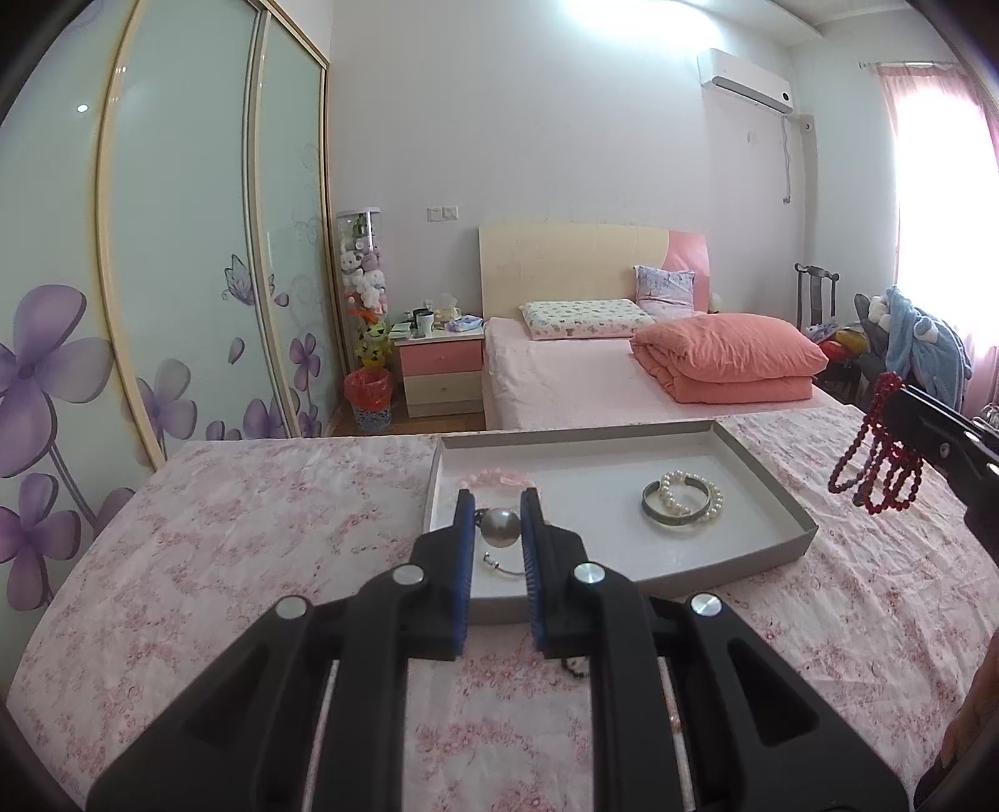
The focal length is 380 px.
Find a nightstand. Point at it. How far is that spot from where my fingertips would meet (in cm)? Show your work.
Where the fingertips would meet: pixel (497, 507), depth ≈ 13.1 cm
Nightstand: pixel (442, 368), depth ≈ 198.4 cm
Forward = object depth - fingertip depth = 198.4 - 13.1 = 185.3 cm
Right of the fingertips ≈ -29.1 cm
Down from the fingertips ≈ -24.0 cm
Straight-line distance = √(forward² + right² + down²) = √(185.3² + (-29.1)² + (-24.0)²) = 189.1 cm
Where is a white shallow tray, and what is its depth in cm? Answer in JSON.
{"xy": [591, 475], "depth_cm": 37.7}
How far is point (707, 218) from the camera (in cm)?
205.4
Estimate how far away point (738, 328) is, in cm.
117.7
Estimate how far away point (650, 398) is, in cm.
123.5
